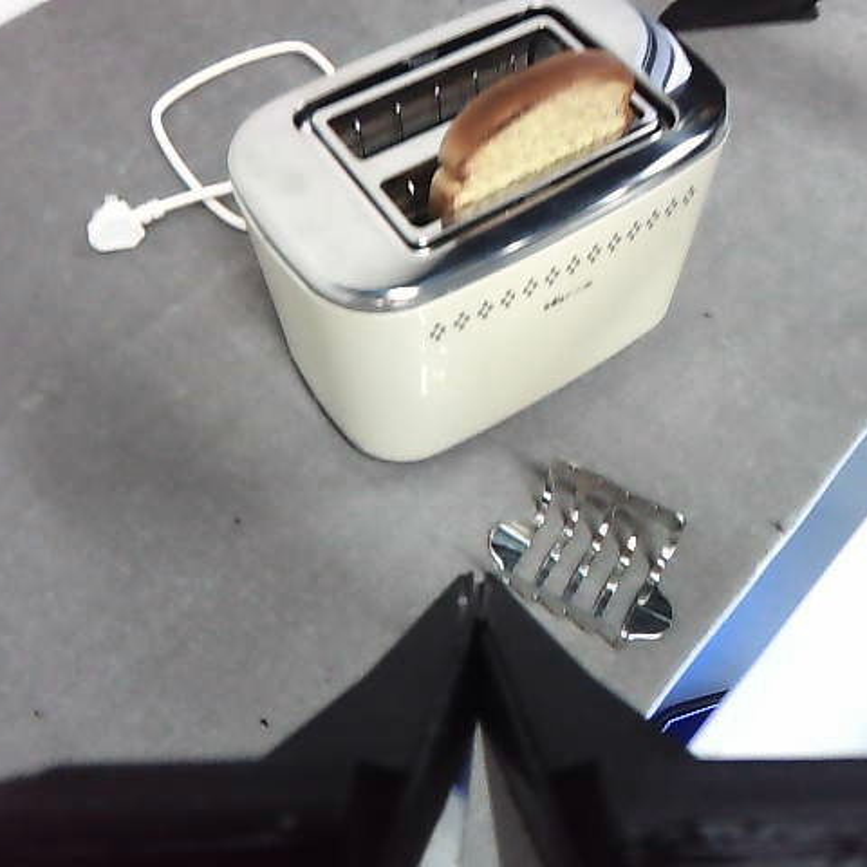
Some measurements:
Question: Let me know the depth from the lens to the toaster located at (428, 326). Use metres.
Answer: Seen from the camera, the toaster located at (428, 326) lies at a depth of 0.383m.

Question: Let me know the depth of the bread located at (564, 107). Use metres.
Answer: Seen from the camera, the bread located at (564, 107) lies at a depth of 0.382m.

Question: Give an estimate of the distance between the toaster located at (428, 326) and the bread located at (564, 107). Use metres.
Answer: distance from the toaster located at (428, 326) to the bread located at (564, 107) is roughly 0.119m

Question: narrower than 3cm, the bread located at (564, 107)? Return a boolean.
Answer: False

